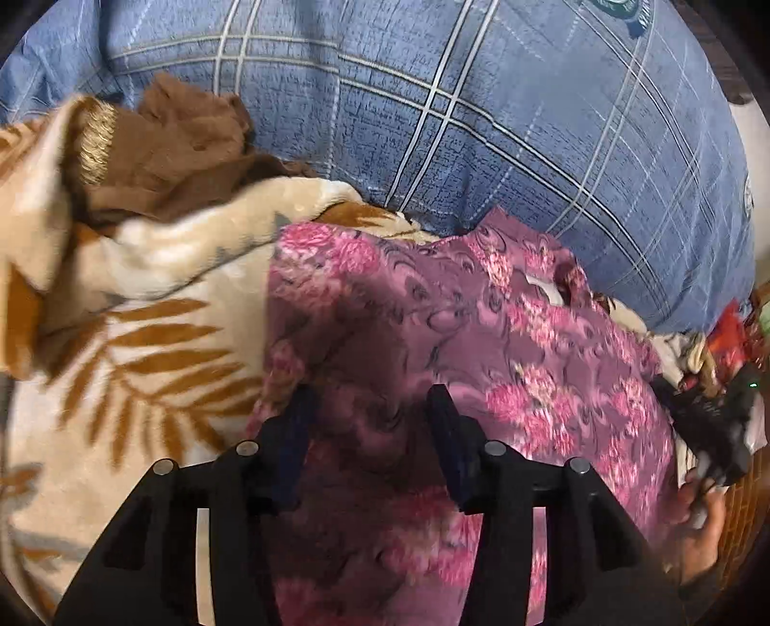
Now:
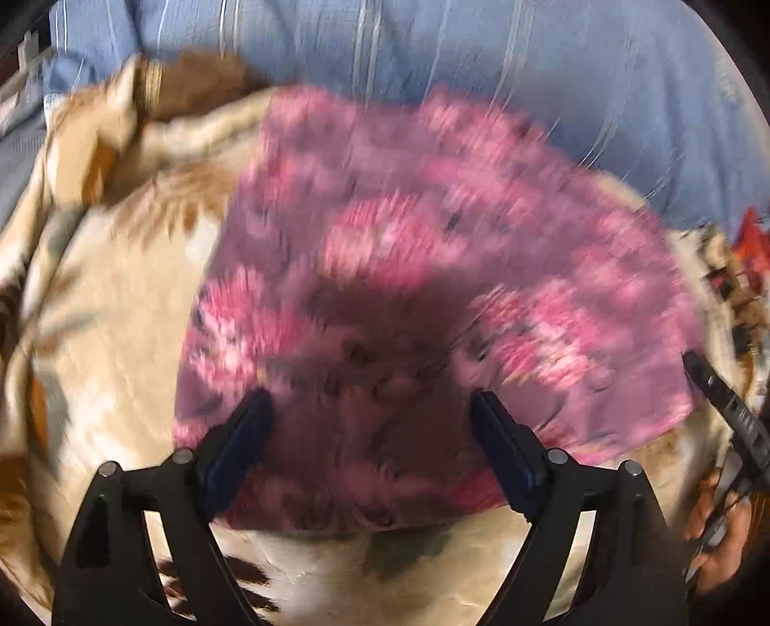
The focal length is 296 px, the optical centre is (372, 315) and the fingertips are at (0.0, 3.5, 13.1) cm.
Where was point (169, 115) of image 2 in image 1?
[119, 213]
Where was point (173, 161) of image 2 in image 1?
[126, 299]
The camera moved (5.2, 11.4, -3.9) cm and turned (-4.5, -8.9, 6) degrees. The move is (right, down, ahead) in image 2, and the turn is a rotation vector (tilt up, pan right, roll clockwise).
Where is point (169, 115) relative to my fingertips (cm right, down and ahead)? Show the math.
In image 1: (119, 213)
Lens distortion: too large to triangulate
Depth by eye ≈ 16.1 cm
Right of the camera ≈ -17.1 cm
Down from the camera ≈ -16.8 cm
From the fingertips = (right, down, depth) − fingertips = (-17.1, -16.8, 16.1) − (0.0, 3.5, 13.1) = (-17.1, -20.3, 3.0) cm
If I closed now, would that point be between the fingertips? no
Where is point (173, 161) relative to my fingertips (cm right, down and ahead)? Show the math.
In image 1: (126, 299)
Lens distortion: too large to triangulate
Depth by eye ≈ 17.1 cm
Right of the camera ≈ -15.9 cm
Down from the camera ≈ -12.2 cm
From the fingertips = (right, down, depth) − fingertips = (-15.9, -12.2, 17.1) − (0.0, 3.5, 13.1) = (-15.9, -15.7, 4.0) cm
If I closed now, would that point be between the fingertips? no
